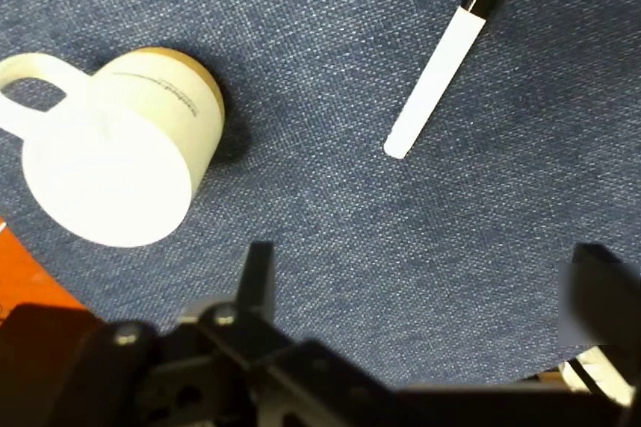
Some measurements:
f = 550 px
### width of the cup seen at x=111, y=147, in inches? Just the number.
4.1

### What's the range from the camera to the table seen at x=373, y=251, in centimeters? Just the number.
44.2

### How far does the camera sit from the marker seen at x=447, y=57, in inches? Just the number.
13.1

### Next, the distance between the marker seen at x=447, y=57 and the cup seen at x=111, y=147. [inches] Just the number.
7.9

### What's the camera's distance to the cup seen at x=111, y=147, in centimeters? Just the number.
27.7

